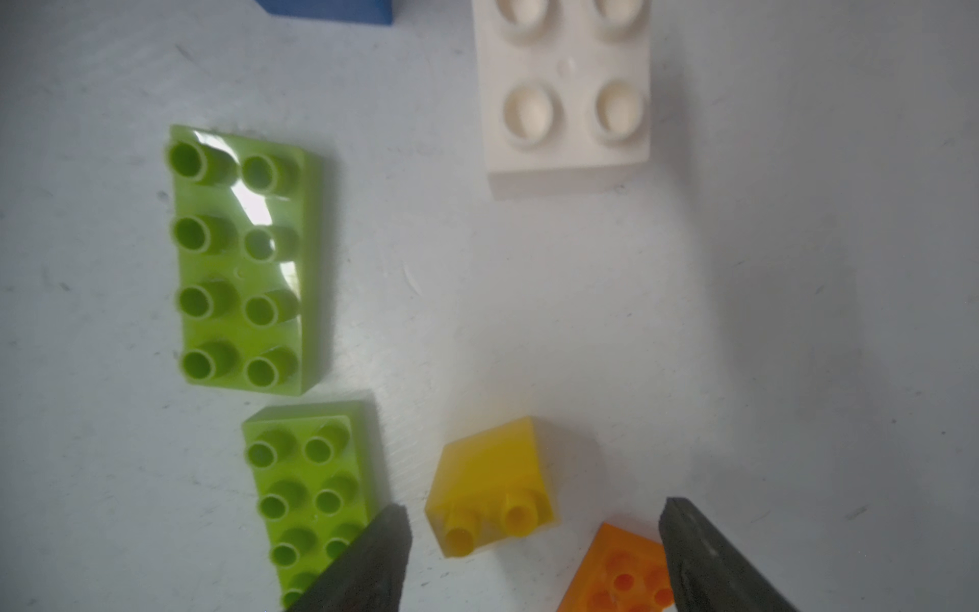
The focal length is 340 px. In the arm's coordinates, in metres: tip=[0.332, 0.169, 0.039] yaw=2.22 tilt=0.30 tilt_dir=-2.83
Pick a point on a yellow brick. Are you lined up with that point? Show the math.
Yellow brick: at (492, 492)
Spot straight below the gripper: (516, 511)
Gap right in the image ~ -0.008 m
Gap up in the image ~ 0.008 m
Image right, in the arm's axes = (cos(yaw), sin(yaw)) = (cos(2.22), sin(2.22)) = (-0.605, 0.797)
Image up, in the arm's axes = (-sin(yaw), cos(yaw)) = (-0.797, -0.605)
Move = gap right * image right + gap up * image up = -0.008 * (-0.605, 0.797) + 0.008 * (-0.797, -0.605) = (-0.002, -0.011) m
Target = tip + move = (0.332, 0.169) + (-0.002, -0.011) = (0.330, 0.158) m
Length of the move = sqrt((-0.002)**2 + (-0.011)**2) = 0.011 m
Lined up (within 0.02 m)? 0.011 < 0.02, so yes
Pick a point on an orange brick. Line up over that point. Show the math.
Orange brick: at (620, 572)
Spot straight below the gripper: (516, 511)
Gap right in the image ~ 0.038 m
Gap up in the image ~ -0.035 m
Image right, in the arm's axes = (cos(yaw), sin(yaw)) = (cos(2.22), sin(2.22)) = (-0.605, 0.797)
Image up, in the arm's axes = (-sin(yaw), cos(yaw)) = (-0.797, -0.605)
Move = gap right * image right + gap up * image up = 0.038 * (-0.605, 0.797) + (-0.035) * (-0.797, -0.605) = (0.005, 0.051) m
Target = tip + move = (0.332, 0.169) + (0.005, 0.051) = (0.337, 0.220) m
Length of the move = sqrt(0.005**2 + 0.051**2) = 0.051 m
Already lined up (within 0.02 m)? 0.051 >= 0.02, so no
